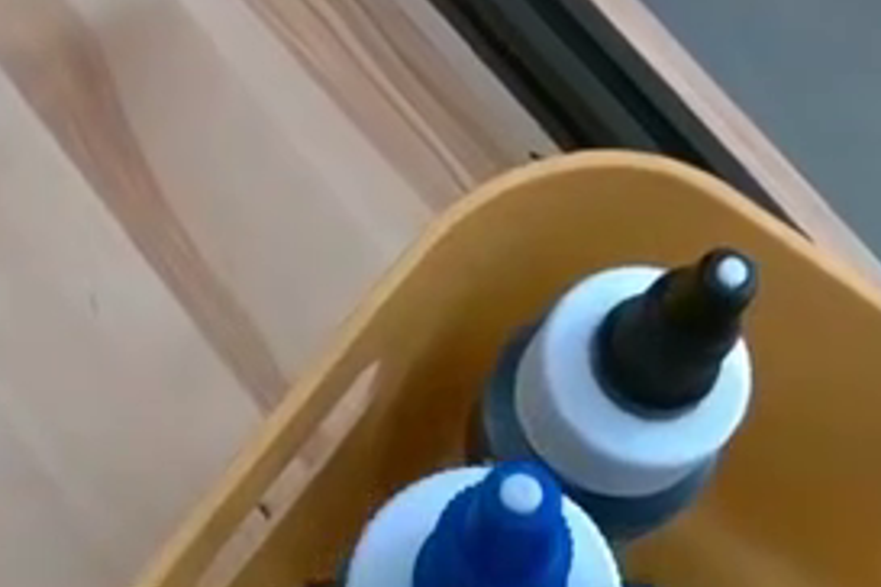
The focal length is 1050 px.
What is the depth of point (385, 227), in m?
0.24
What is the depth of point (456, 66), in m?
0.25
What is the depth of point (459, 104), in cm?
25.1
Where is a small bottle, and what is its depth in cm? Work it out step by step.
Position in the image: (621, 382)
Edges: (545, 320), (734, 430)
Apparent span = sqrt((734 - 545)**2 + (430 - 320)**2) = 219 px
Actual span ~ 2.6 cm
Depth = focal length * actual span / apparent span = 1050 * 2.6 / 219 = 12.5 cm
